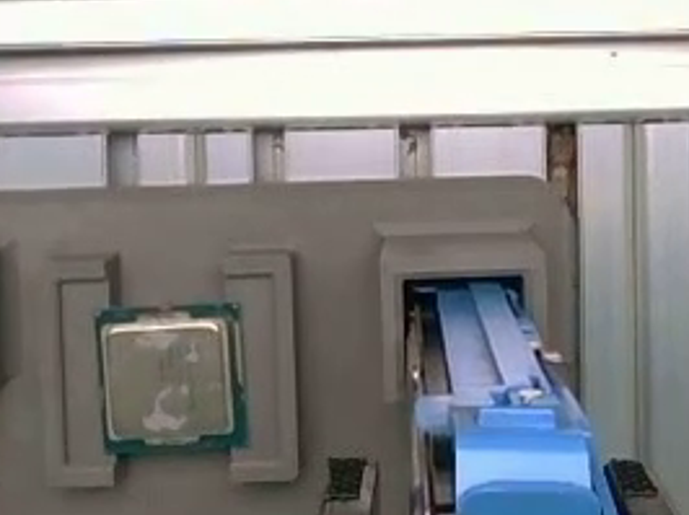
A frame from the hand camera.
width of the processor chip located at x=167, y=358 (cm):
3.4
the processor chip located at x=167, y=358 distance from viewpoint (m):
0.259
